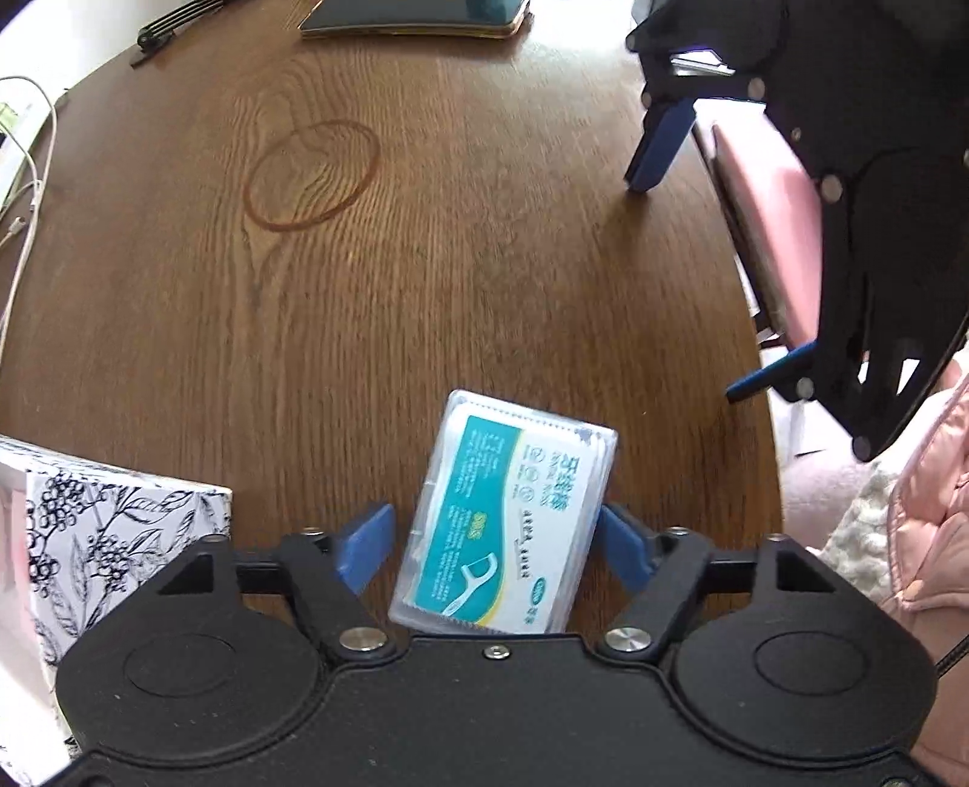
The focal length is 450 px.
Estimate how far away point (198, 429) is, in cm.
15.7
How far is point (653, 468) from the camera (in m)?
0.148
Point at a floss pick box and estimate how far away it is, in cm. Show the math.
Position in the image: (505, 515)
Edges: (418, 503), (588, 550)
Span in pixels = sqrt((588 - 418)^2 + (550 - 503)^2) = 176 px
Real span ≈ 5.1 cm
Depth = focal length * real span / span in pixels = 450 * 5.1 / 176 = 13.0 cm
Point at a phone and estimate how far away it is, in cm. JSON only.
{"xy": [418, 19], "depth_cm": 19.0}
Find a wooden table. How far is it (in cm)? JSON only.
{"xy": [423, 272], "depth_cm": 16.6}
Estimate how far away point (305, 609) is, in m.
0.067
